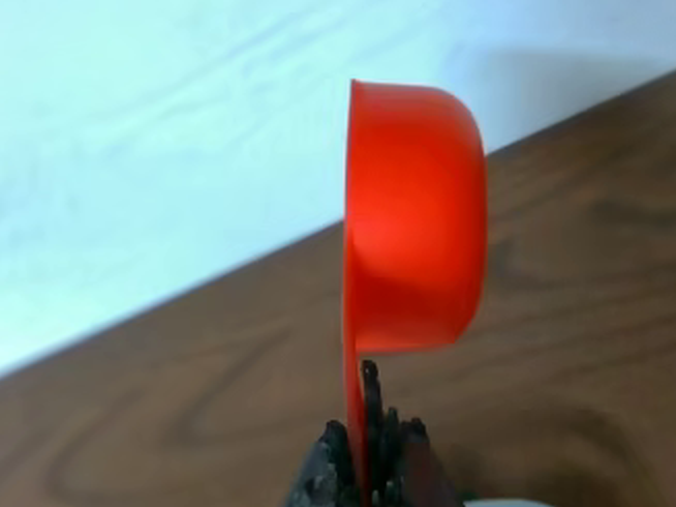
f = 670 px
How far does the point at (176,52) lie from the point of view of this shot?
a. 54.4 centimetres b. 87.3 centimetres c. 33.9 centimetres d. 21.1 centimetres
c
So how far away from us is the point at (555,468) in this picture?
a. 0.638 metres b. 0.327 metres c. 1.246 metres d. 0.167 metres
b
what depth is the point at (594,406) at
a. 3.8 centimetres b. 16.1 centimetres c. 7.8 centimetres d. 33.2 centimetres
d
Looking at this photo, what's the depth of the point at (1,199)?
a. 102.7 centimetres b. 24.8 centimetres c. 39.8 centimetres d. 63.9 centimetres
c
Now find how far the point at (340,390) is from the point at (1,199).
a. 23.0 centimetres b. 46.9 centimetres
a
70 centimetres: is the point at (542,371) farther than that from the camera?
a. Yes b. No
b
